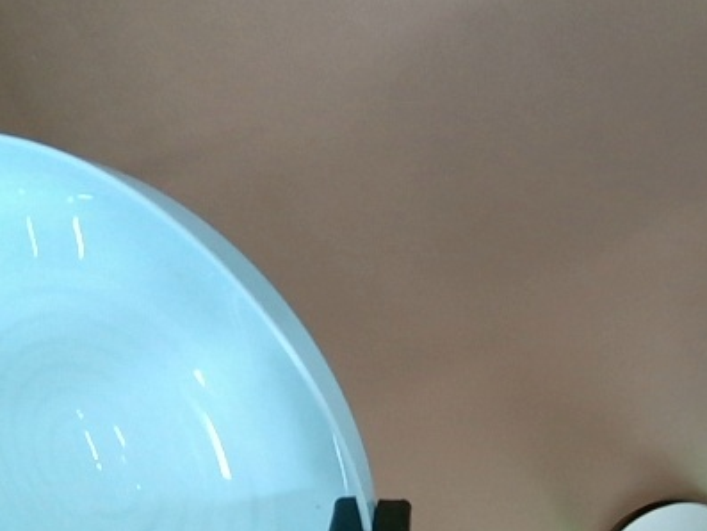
1. What distance separates the spot at pixel (8,366) from the spot at pixel (487,184) in centimeters? A rough figure will do.
Around 38 centimetres.
2. ok so the spot at pixel (8,366) and the spot at pixel (690,480), which one is further away from the camera in this shot
the spot at pixel (690,480)
3. quick check: the spot at pixel (487,184) or the spot at pixel (312,521) closer to cam?
The spot at pixel (312,521) is closer to the camera.
4. Need the closer of the spot at pixel (134,257) and the spot at pixel (139,164) to the camera.
The spot at pixel (134,257), it seems.
5. So is the spot at pixel (250,364) further from the camera than 10 centimetres, would you say?
yes
6. Length of the straight line joining the spot at pixel (312,521) and the spot at pixel (690,480) in centimeters? A rough figure will do.
Best guess: 57 centimetres.
